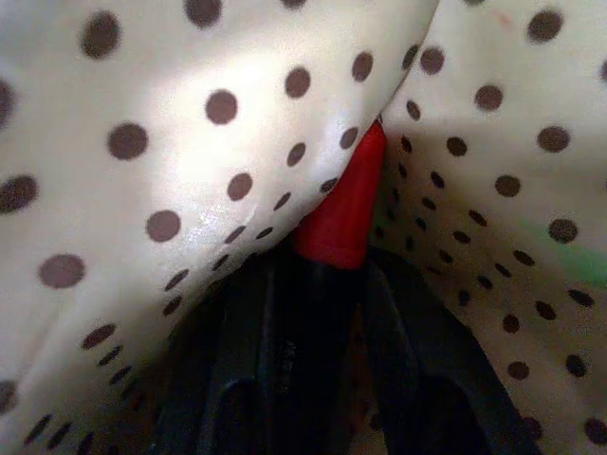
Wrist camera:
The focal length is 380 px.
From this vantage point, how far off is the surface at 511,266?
0.079m.
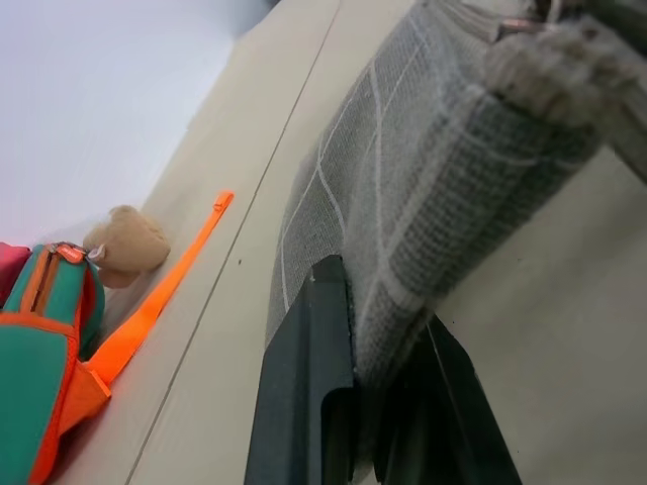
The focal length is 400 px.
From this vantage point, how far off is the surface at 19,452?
0.246m.
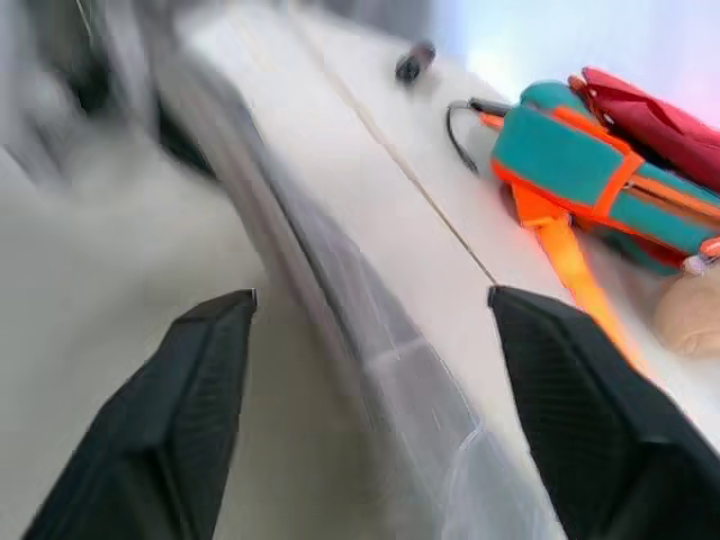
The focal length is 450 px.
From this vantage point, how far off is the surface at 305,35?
0.518m.
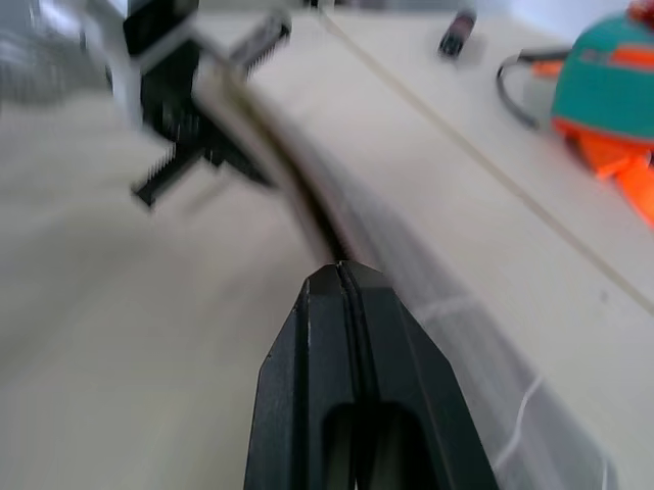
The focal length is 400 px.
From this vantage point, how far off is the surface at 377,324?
0.066m.
